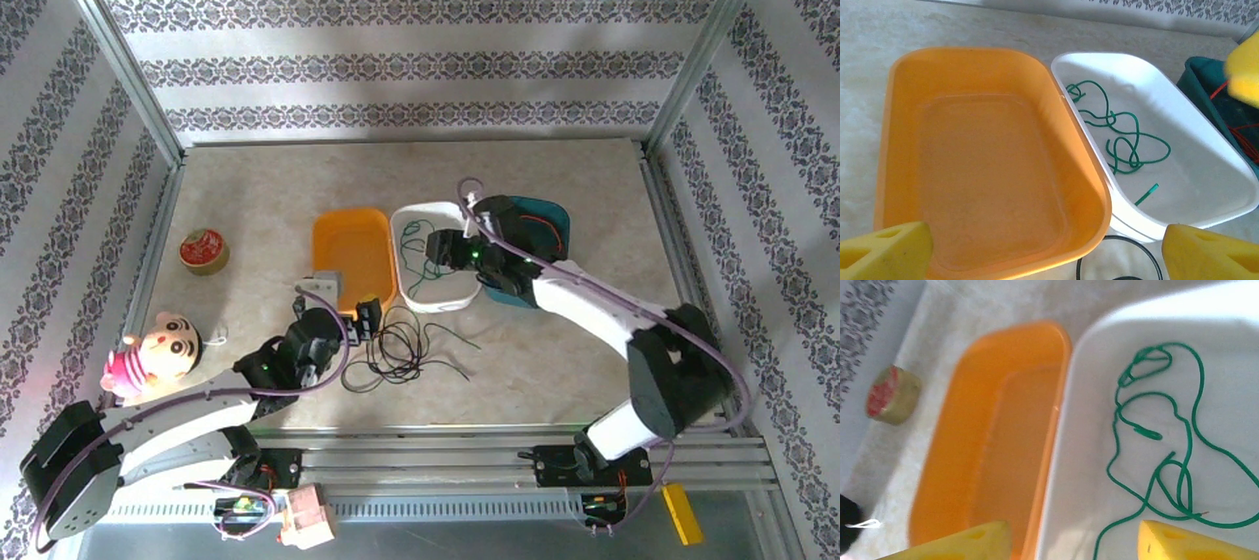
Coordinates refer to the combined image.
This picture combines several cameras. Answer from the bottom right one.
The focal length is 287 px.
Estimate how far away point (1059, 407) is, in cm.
22.4
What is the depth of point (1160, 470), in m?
0.231
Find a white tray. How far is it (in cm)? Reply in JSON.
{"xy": [1246, 315], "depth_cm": 19.0}
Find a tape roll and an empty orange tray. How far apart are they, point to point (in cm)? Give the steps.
Tape roll: pixel (890, 395), depth ≈ 45.4 cm
Empty orange tray: pixel (948, 490), depth ≈ 31.4 cm
Gap in the image plane ≈ 19.6 cm
Depth gap = 45.4 − 31.4 = 14.0 cm
Distance = √(gap in the image plane² + depth gap²) = √(19.6² + 14.0²) = 24.1 cm
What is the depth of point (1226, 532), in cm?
19.4
